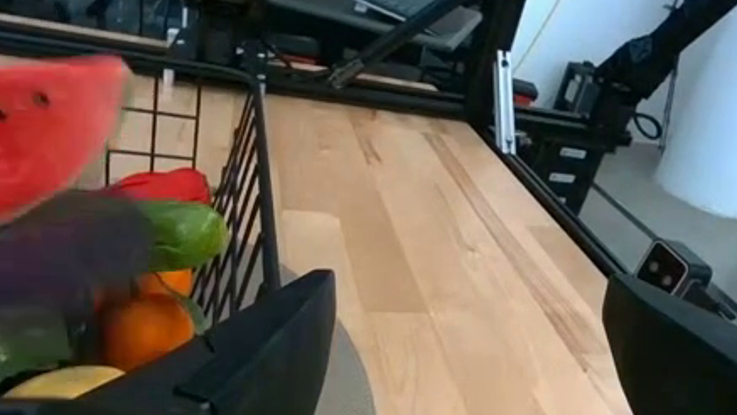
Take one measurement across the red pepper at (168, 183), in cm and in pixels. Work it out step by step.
True size ≈ 5.1 cm
Opposite edges: (119, 181), (208, 186)
Apparent size = √((208 − 119)² + (186 − 181)²) = 89 px
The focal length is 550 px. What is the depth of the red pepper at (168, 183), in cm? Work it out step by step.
Depth = focal length × true size ÷ apparent size = 550 × 5.1 ÷ 89 = 31.5 cm
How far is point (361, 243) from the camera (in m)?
0.45
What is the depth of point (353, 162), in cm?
60.0
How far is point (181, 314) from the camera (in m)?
0.28
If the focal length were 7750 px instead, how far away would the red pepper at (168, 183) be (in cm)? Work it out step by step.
Depth = focal length × true size ÷ apparent size = 7750 × 5.1 ÷ 89 = 444.1 cm
